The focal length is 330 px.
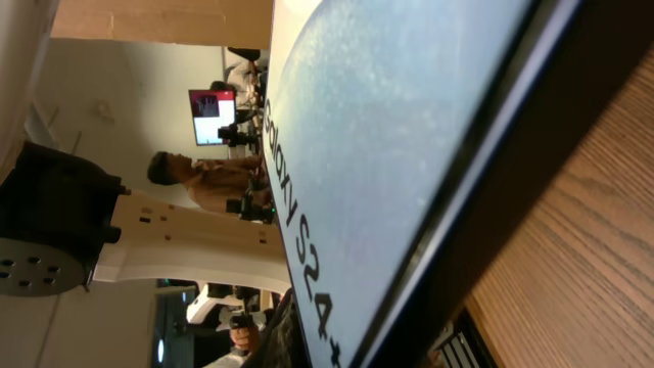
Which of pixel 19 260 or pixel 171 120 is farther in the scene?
pixel 171 120

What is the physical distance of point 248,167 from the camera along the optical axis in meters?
2.209

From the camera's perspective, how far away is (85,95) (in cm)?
345.8

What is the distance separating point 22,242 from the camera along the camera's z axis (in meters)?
0.217

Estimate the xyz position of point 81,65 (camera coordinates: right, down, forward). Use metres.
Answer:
(-2.488, -1.194, 3.356)

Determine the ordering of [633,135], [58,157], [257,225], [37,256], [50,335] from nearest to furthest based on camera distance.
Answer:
[633,135]
[37,256]
[58,157]
[257,225]
[50,335]

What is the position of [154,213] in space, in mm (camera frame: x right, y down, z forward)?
(-143, 26, 279)

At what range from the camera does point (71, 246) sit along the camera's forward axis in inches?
9.12

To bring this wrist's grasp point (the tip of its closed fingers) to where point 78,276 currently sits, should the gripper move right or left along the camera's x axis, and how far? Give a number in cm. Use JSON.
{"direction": "left", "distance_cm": 17.7}

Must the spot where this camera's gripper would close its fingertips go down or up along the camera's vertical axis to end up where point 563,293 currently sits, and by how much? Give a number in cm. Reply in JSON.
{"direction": "down", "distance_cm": 5.0}

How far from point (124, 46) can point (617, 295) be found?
13.478ft

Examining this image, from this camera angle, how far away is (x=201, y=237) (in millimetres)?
287

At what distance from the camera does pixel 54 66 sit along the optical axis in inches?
130.87

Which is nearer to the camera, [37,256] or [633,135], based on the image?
[633,135]

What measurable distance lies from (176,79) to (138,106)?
511 millimetres

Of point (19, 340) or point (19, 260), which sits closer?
point (19, 260)

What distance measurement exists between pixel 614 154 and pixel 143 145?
4.144 metres

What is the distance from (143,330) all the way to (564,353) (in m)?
4.549

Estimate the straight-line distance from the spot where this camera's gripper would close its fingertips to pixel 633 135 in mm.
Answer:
226

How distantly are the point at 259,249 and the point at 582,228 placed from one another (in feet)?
0.845

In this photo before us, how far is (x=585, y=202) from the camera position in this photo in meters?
0.231

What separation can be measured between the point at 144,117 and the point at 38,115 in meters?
0.965

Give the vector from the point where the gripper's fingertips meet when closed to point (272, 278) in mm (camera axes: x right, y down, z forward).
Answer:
(-49, 57, 220)

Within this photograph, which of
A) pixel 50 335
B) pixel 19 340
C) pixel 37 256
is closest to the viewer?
pixel 37 256

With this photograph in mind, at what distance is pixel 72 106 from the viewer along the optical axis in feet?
11.411

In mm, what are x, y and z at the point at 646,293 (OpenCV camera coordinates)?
(196, 68, 200)

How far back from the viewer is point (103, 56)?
3.349 metres
